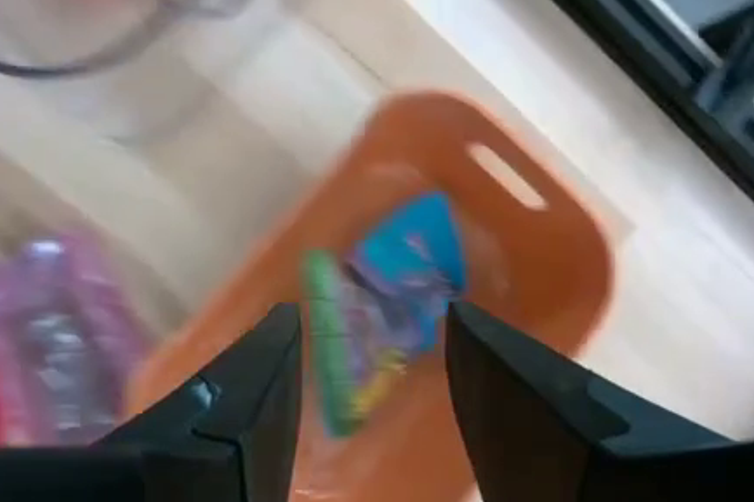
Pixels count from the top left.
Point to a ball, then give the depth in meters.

No ball in view, so I can't say.

How far to go forward till I'm level with the orange bin at (x=511, y=257) (meters)? Answer in a sentence.

The approach-axis offset between the TCP and the orange bin at (x=511, y=257) is 0.119m.

